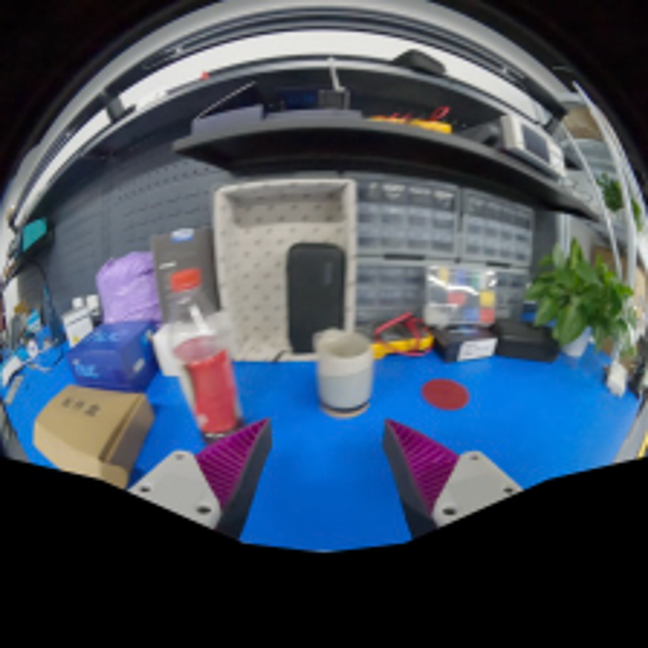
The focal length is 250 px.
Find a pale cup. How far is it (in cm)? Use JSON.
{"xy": [345, 371], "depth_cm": 33.7}
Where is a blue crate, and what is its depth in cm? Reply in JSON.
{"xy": [117, 357], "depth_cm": 34.1}
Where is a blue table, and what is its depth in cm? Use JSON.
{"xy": [493, 429], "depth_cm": 30.3}
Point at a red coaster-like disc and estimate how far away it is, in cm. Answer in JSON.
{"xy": [446, 391], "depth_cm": 40.5}
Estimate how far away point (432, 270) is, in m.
0.505
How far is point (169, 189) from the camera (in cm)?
60.3
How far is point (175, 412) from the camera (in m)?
0.354
